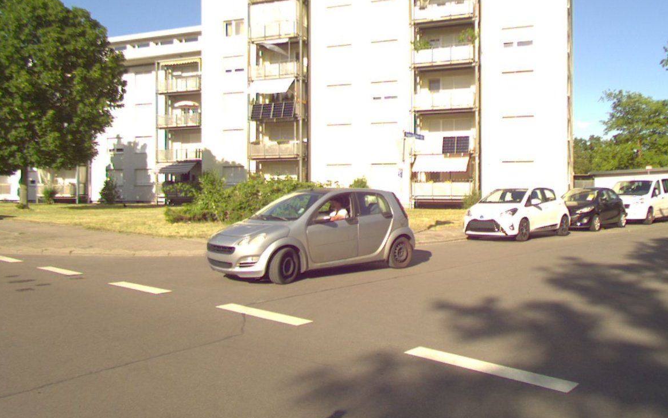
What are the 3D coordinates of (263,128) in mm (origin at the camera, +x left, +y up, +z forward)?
(5237, 5888, 43194)

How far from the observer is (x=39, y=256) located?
40.5 feet

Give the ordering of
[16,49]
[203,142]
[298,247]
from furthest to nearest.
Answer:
[203,142] → [16,49] → [298,247]

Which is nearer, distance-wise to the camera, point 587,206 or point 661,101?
point 587,206

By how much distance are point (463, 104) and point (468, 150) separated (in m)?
3.98

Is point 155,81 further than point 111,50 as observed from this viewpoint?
Yes

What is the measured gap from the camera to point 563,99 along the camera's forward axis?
33.9 metres

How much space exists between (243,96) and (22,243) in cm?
3066

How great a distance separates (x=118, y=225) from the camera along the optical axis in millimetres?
18056

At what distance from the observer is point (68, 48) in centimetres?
2899

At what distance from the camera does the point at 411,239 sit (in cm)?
1053

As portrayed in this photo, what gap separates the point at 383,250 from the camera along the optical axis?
10.00 metres

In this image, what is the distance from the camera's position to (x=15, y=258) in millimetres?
12083

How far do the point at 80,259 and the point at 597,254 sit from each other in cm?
1064

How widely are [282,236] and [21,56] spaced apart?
26.4 m

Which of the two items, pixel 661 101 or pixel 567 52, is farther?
pixel 661 101

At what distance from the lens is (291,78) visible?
39.7m

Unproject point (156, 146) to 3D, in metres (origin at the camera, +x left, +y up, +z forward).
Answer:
(14.56, 5.02, 47.71)

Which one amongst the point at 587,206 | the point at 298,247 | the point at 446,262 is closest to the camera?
the point at 298,247

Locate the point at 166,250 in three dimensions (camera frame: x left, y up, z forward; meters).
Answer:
(3.79, -0.89, 13.29)

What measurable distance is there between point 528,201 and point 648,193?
959 cm

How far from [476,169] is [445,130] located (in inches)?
161

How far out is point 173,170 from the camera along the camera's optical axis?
45.3m
